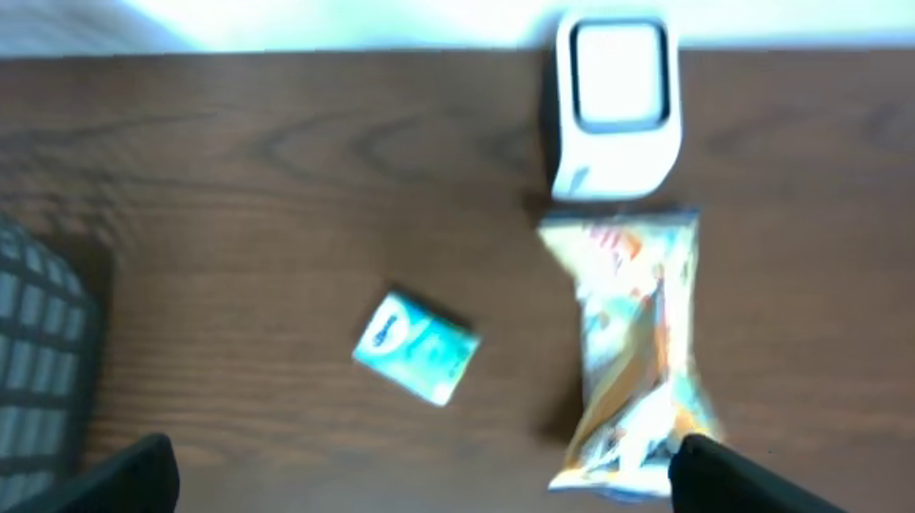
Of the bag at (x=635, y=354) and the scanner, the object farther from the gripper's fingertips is the scanner.
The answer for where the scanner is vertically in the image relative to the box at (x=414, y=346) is up.
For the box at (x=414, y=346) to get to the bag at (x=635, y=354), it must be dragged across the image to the right.
